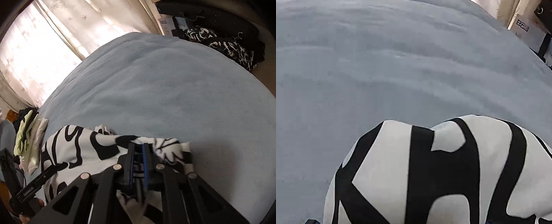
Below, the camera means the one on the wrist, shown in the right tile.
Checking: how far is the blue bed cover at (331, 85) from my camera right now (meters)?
0.209 m or so.
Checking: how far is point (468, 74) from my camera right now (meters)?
0.314 m or so.
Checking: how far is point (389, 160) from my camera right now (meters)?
0.097 m or so.
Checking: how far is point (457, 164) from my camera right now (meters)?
0.105 m or so.
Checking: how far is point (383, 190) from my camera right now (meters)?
0.087 m or so.
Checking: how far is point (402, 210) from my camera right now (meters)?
0.084 m or so.
